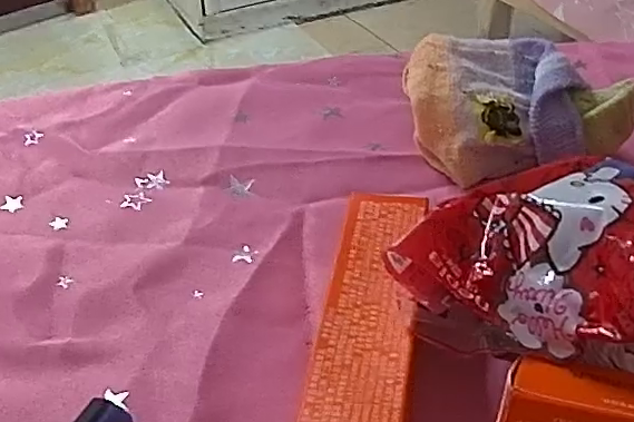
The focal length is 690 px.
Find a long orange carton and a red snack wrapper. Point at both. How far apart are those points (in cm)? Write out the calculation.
Long orange carton: at (361, 342), depth ≈ 16.1 cm
Red snack wrapper: at (549, 272), depth ≈ 15.1 cm
Difference in the image plane ≈ 4.6 cm
Depth difference = 16.1 − 15.1 = 1.0 cm
Total distance = √(difference in the image plane² + depth difference²) = √(4.6² + 1.0²) = 4.7 cm
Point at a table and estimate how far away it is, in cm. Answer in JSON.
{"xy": [143, 300], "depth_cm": 20.0}
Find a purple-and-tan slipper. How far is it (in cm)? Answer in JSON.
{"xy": [500, 108], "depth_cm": 24.0}
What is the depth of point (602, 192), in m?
0.156
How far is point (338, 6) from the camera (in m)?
2.299
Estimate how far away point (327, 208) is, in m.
0.238
